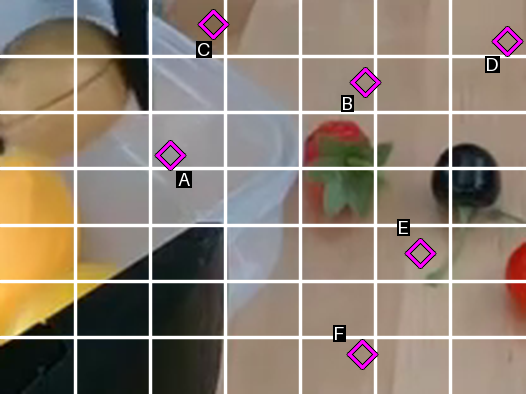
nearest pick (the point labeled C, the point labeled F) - The point labeled F
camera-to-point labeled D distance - 37cm
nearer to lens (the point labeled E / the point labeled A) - The point labeled E
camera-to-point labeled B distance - 37cm
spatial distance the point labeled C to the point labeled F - 21cm
